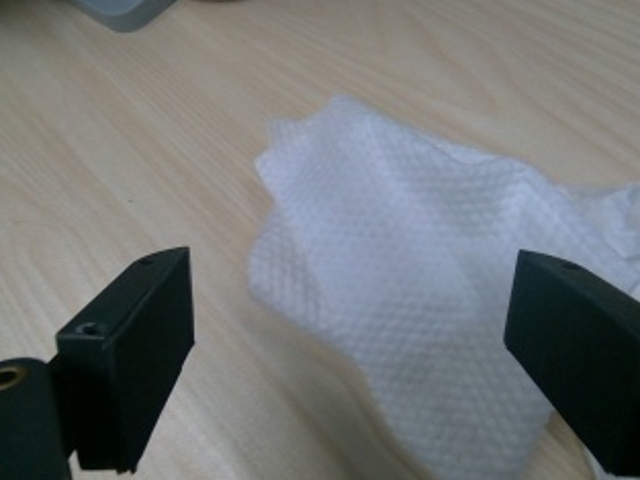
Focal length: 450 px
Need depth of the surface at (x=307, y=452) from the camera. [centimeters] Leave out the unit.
13.4

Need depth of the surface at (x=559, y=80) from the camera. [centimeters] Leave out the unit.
18.2

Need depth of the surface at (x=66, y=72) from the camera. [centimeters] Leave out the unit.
20.7

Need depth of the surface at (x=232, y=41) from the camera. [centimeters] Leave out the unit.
20.5

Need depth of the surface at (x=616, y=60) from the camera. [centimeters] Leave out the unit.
18.4

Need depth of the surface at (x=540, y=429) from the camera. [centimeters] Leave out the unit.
11.7

